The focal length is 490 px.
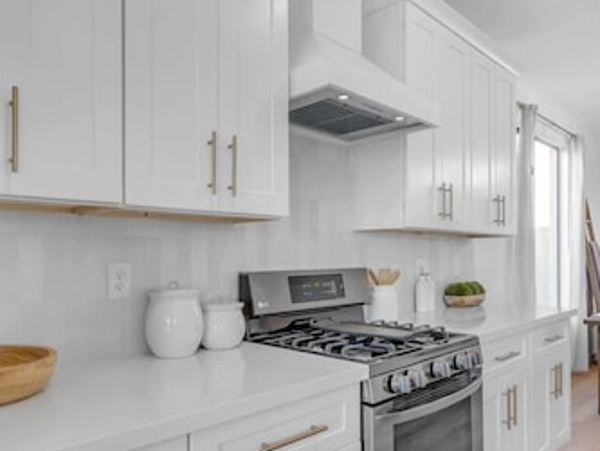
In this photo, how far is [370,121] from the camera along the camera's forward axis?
2149 mm

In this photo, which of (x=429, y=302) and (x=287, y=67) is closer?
(x=287, y=67)

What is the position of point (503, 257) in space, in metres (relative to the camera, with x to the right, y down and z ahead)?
(1.59, 0.26, 3.91)

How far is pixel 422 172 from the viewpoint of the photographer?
2.42 m

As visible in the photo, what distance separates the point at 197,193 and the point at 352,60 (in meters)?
0.88

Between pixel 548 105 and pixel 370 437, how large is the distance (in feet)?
14.0

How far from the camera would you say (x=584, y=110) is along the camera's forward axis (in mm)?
5107

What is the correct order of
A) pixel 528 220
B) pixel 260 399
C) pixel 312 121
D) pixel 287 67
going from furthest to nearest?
pixel 528 220 → pixel 312 121 → pixel 287 67 → pixel 260 399

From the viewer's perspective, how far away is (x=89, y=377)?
1.28 meters

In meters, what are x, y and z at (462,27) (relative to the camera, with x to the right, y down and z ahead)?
(0.86, -1.05, 2.75)

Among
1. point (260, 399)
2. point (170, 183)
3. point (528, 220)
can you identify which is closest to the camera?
point (260, 399)

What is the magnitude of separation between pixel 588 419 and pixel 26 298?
393cm

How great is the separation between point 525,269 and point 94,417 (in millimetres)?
3765

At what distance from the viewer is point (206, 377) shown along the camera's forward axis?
1293 millimetres

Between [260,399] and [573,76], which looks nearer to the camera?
[260,399]

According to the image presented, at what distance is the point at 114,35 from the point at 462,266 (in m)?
2.73

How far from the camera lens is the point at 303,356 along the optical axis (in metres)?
1.56

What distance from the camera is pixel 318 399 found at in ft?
4.27

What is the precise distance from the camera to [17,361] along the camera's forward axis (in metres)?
1.18

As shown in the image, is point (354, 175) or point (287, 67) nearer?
point (287, 67)

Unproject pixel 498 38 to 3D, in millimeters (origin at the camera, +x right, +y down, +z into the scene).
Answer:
(1320, -1242, 3435)

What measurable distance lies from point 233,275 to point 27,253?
75 cm

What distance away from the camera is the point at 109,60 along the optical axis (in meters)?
1.27
